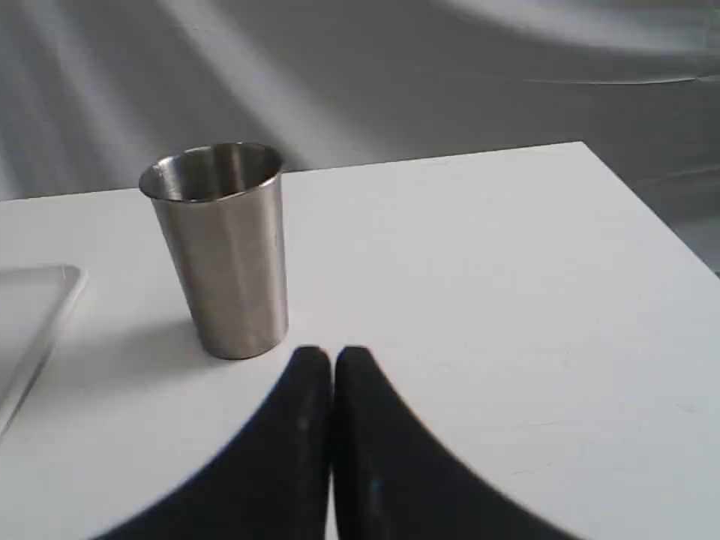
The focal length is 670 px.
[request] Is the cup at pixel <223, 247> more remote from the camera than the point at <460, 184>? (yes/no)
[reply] no
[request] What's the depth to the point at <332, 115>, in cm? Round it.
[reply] 99 centimetres
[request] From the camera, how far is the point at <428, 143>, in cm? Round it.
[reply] 101 centimetres
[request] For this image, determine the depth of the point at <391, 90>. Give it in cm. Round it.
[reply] 97 centimetres
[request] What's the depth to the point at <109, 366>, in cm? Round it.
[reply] 43 centimetres
